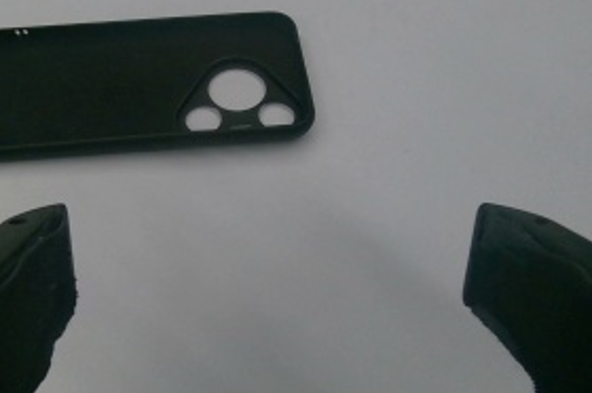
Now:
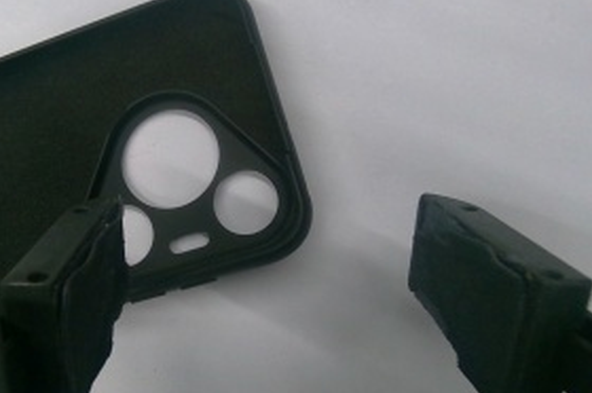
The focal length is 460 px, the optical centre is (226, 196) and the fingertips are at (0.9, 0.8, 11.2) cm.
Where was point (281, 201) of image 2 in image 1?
[296, 117]
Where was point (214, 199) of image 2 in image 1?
[259, 111]
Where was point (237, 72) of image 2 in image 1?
[283, 56]
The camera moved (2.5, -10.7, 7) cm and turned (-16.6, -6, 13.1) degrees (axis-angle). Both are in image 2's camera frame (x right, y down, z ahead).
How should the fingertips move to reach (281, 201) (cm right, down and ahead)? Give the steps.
In image 1: (296, 117)
Lens distortion: small
With the camera's turn undone = (296, 117) rotated by (16.6, 6, -13.1) degrees = (317, -56)
Disparity in y = -56 - 201 = -257 px
Pixels from centre = -56 - 196 = -252 px
Depth = (focal length * move down - pixels from centre * move ahead) / disparity = (460 * (-10.7) - (-252) * 7) / (-257) = (-4922 - (-1764)) / (-257) = -3158 / (-257) = 12.3 cm
Right of the camera = (x - centre x) * depth / focal length = (281 - 226) * 12.3 / 460 = 1.5 cm
Down from the camera = (y - centre y) * depth / focal length = (201 - 196) * 12.3 / 460 = 0.1 cm
From the fingertips = (right, down, depth) - fingertips = (1.5, 0.1, 12.3) - (0.9, 0.8, 11.2) = (0.6, -0.7, 1.1) cm
If I closed now, would that point be between the fingertips? maybe
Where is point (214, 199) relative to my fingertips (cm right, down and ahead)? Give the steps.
In image 1: (259, 111)
Lens distortion: small
With the camera's turn undone = (259, 111) rotated by (16.6, 6, -13.1) degrees = (275, -52)
Disparity in y = -52 - 199 = -251 px
Pixels from centre = -52 - 196 = -248 px
Depth = (focal length * move down - pixels from centre * move ahead) / disparity = (460 * (-10.7) - (-248) * 7) / (-251) = (-4922 - (-1736)) / (-251) = -3186 / (-251) = 12.7 cm
Right of the camera = (x - centre x) * depth / focal length = (214 - 226) * 12.7 / 460 = -0.3 cm
Down from the camera = (y - centre y) * depth / focal length = (199 - 196) * 12.7 / 460 = 0.1 cm
From the fingertips = (right, down, depth) - fingertips = (-0.3, 0.1, 12.7) - (0.9, 0.8, 11.2) = (-1.2, -0.7, 1.5) cm
If I closed now, would that point be between the fingertips? no
